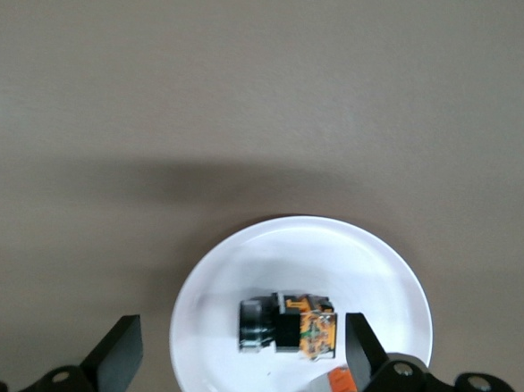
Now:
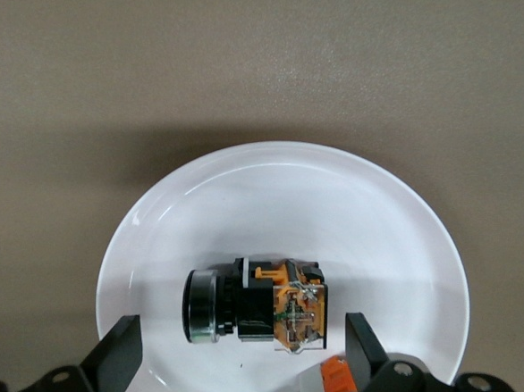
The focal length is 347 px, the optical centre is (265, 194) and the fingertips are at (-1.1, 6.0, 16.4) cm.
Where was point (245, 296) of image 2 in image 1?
[280, 320]
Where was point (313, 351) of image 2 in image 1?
[325, 360]
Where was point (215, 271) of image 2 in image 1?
[259, 301]
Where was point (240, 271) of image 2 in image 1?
[277, 302]
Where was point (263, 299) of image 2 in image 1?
[293, 322]
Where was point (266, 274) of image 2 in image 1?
[294, 304]
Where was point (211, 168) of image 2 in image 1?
[256, 230]
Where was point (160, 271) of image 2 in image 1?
[217, 299]
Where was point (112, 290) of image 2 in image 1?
[184, 314]
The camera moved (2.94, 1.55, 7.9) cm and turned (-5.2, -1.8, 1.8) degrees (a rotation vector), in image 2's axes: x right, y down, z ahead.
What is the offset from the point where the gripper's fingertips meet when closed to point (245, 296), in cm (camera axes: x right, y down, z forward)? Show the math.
Match in image 1: (280, 320)
Lens distortion: small
Corrected for the turn = (280, 320) rotated by (5.2, 1.8, -1.8) degrees = (294, 285)
Disparity in x = 294 - 245 = 49 px
Pixels from centre = 294 - 265 = 29 px
Depth = (focal length × move right - pixels from centre × move ahead) / disparity = (347 × 2.94 - 29 × 7.9) / 49 = (1020.18 - 229.1) / 49 = 791.08 / 49 = 16.1 cm
Right of the camera = (x - centre x) × depth / focal length = (245 - 265) × 16.1 / 347 = -0.9 cm
Down from the camera = (y - centre y) × depth / focal length = (296 - 194) × 16.1 / 347 = 4.7 cm
Offset = (right, down, depth) - fingertips = (-0.9, 4.7, 16.1) - (-1.1, 6.0, 16.4) = (0.2, -1.3, -0.3) cm
Between the fingers? maybe
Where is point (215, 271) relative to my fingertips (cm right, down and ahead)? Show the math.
Match in image 1: (259, 301)
Lens distortion: small
Corrected for the turn = (259, 301) rotated by (5.2, 1.8, -1.8) degrees = (273, 267)
Disparity in x = 273 - 215 = 58 px
Pixels from centre = 273 - 265 = 8 px
Depth = (focal length × move right - pixels from centre × move ahead) / disparity = (347 × 2.94 - 8 × 7.9) / 58 = (1020.18 - 63.2) / 58 = 956.98 / 58 = 16.5 cm
Right of the camera = (x - centre x) × depth / focal length = (215 - 265) × 16.5 / 347 = -2.4 cm
Down from the camera = (y - centre y) × depth / focal length = (271 - 194) × 16.5 / 347 = 3.7 cm
Offset = (right, down, depth) - fingertips = (-2.4, 3.7, 16.5) - (-1.1, 6.0, 16.4) = (-1.3, -2.3, 0.1) cm
Between the fingers? no
